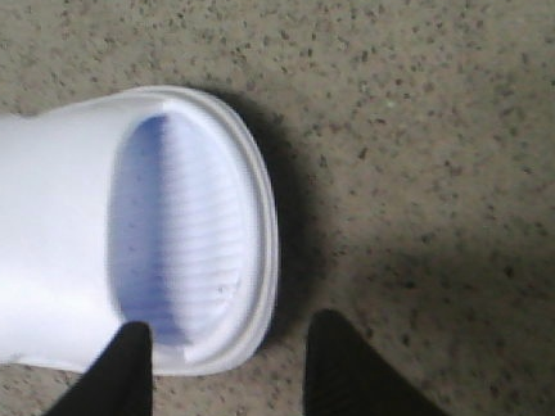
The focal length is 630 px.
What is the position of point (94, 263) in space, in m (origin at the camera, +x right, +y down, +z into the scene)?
(-0.056, 0.017, 0.188)

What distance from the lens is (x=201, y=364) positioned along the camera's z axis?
0.191m

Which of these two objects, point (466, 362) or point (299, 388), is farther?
point (299, 388)

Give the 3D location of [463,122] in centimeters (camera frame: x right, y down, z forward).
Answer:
(5.3, -2.5, 18.6)

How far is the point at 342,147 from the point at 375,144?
0.44 inches

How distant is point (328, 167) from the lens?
205mm

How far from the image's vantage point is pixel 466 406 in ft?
0.566

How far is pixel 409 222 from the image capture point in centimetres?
18.9

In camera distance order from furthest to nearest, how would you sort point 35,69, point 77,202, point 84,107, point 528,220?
point 35,69
point 84,107
point 77,202
point 528,220

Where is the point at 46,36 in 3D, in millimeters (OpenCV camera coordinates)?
(-108, -80, 286)

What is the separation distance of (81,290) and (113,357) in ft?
0.322

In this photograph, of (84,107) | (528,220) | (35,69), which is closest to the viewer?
(528,220)

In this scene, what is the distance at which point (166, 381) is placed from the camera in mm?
221

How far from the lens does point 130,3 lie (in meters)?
0.263

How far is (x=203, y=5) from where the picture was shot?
0.796ft

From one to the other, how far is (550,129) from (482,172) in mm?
20

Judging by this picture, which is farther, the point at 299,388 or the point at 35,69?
the point at 35,69

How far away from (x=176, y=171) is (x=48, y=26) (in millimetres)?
130

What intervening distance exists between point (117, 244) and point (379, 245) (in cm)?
8.0

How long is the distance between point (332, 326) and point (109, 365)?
0.037m

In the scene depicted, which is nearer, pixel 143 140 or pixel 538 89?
pixel 538 89

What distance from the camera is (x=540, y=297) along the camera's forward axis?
16.9 centimetres

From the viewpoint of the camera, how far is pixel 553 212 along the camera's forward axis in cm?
17.1
